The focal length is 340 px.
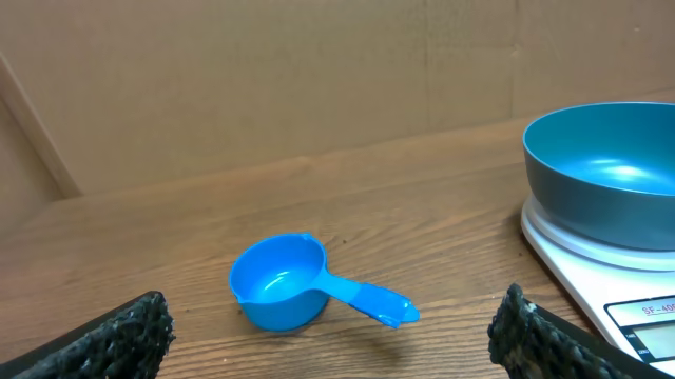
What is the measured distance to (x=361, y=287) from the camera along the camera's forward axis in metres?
0.259

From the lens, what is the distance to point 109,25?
0.495 m

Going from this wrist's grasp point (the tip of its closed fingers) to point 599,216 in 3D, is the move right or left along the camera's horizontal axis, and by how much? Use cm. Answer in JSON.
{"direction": "right", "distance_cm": 18.9}

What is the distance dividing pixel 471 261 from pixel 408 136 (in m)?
0.327

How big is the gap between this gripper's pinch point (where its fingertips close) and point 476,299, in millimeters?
234

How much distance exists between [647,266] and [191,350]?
1.204ft

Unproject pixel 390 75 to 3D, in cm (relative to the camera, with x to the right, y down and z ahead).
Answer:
(8.4, -18.8, 55.8)

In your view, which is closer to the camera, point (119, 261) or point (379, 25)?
point (119, 261)

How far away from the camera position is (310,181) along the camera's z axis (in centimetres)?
52.5

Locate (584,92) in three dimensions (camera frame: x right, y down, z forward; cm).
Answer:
(42.7, -17.1, 58.9)

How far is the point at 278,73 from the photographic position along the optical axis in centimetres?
54.4

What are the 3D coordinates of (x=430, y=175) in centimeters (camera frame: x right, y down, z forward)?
(12.8, -2.1, 47.8)

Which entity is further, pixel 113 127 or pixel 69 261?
pixel 113 127

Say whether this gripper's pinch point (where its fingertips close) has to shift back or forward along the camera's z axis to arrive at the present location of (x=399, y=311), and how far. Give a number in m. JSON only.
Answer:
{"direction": "forward", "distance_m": 0.138}

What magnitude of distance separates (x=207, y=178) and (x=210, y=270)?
0.259 m

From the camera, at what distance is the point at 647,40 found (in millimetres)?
552

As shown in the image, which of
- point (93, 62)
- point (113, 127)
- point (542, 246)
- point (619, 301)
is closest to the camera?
point (619, 301)

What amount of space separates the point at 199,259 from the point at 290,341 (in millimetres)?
177

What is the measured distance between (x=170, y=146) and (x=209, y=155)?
66 millimetres

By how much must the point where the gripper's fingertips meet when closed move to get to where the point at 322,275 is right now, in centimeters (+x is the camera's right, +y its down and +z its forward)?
(-1.3, 3.5, 18.1)

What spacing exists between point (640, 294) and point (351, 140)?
17.46 inches

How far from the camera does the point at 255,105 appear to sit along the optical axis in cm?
56.7

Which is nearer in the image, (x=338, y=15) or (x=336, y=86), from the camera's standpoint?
(x=338, y=15)

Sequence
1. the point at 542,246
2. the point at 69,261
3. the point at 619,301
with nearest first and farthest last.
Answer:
1. the point at 619,301
2. the point at 542,246
3. the point at 69,261

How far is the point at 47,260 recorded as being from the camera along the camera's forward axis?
458 millimetres

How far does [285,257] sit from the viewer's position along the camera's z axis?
13.39 inches

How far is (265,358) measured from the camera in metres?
0.275
